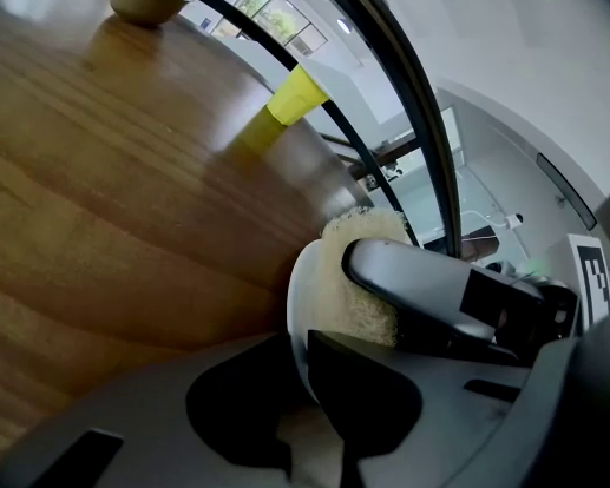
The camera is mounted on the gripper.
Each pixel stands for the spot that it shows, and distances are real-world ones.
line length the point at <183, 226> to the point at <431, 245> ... 1.17 metres.
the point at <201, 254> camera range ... 0.09 metres.
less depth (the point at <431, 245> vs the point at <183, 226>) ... The point at <183, 226>.
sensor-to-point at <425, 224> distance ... 3.25 metres.
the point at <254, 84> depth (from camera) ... 0.22 metres.
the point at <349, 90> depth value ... 1.56 metres.
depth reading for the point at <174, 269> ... 0.07 metres.
